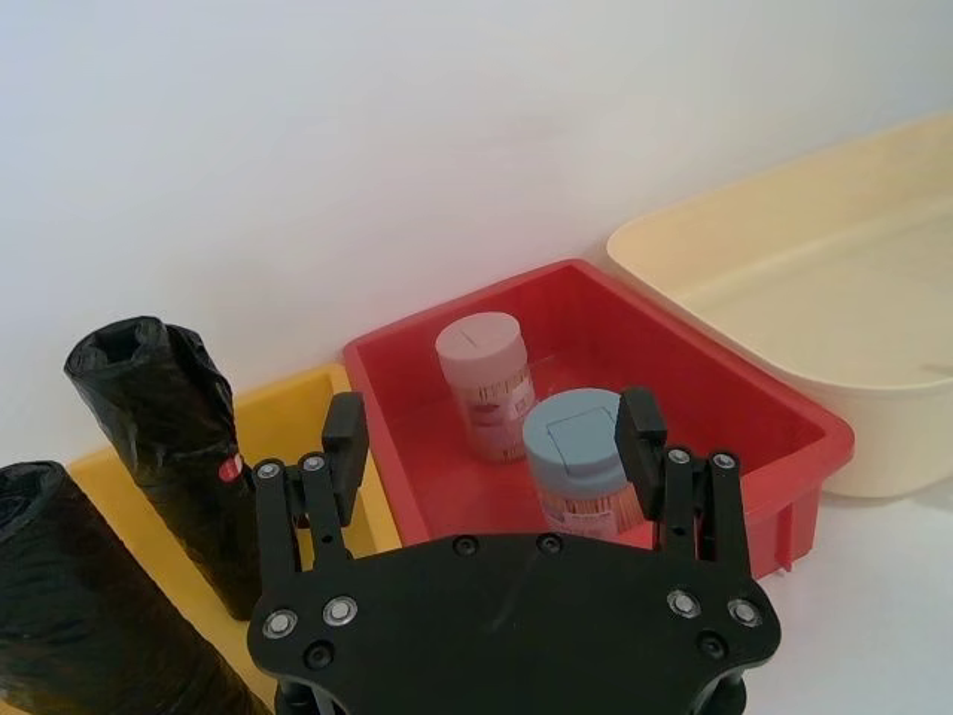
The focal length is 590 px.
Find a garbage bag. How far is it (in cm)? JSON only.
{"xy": [154, 388], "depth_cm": 23.4}
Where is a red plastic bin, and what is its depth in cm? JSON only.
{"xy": [593, 334], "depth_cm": 42.0}
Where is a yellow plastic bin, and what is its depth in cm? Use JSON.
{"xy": [279, 417], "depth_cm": 37.6}
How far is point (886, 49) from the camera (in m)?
0.50
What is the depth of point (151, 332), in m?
0.24
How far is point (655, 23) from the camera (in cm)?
40.1
